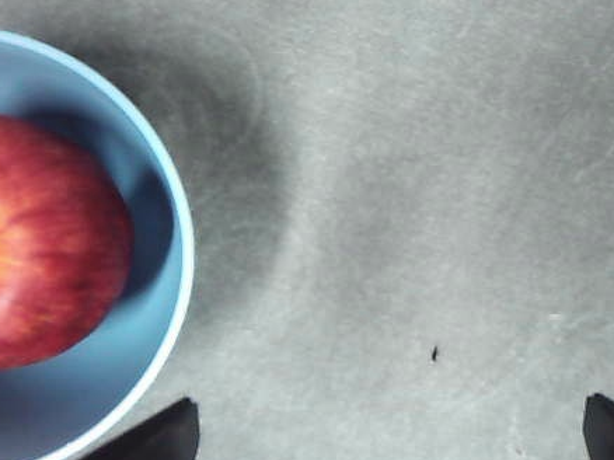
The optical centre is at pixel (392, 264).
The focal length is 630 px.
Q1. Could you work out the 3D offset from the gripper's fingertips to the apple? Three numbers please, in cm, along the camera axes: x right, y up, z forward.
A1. (-9.2, 4.0, 3.9)

